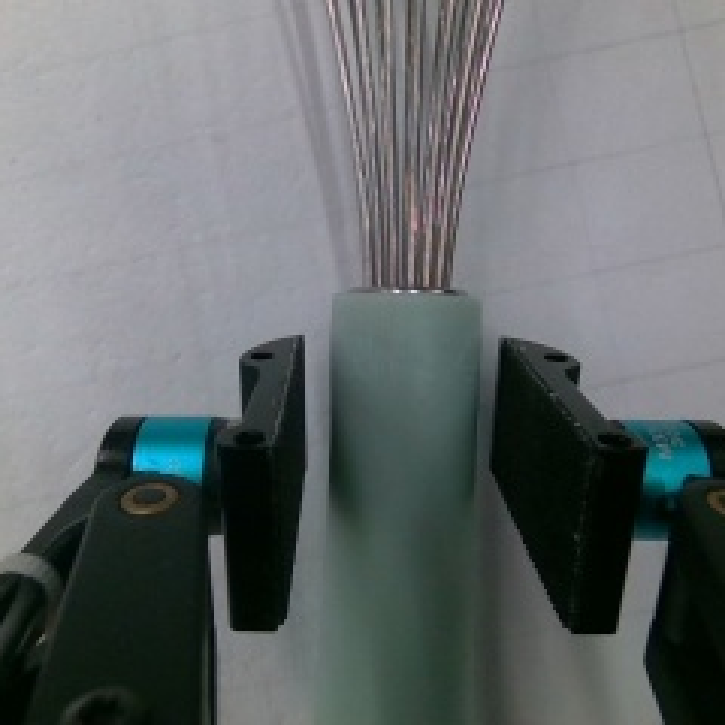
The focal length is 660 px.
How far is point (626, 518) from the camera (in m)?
0.067
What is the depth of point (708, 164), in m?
0.114
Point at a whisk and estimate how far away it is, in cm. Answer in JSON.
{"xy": [412, 43], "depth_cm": 9.7}
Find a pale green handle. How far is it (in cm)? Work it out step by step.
Location: (397, 641)
Endpoints: (329, 508), (471, 509)
Size in the image = √((471 − 329)² + (509 − 508)²) = 142 px
Physical size ≈ 1.8 cm
Distance = focal length × physical size ÷ size in the image = 660 × 1.8 ÷ 142 = 8.4 cm
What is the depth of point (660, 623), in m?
0.068
